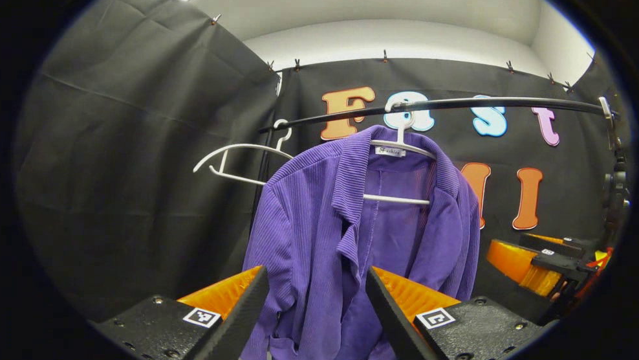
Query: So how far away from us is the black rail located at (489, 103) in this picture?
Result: 210 millimetres
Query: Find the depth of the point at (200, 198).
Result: 730 millimetres
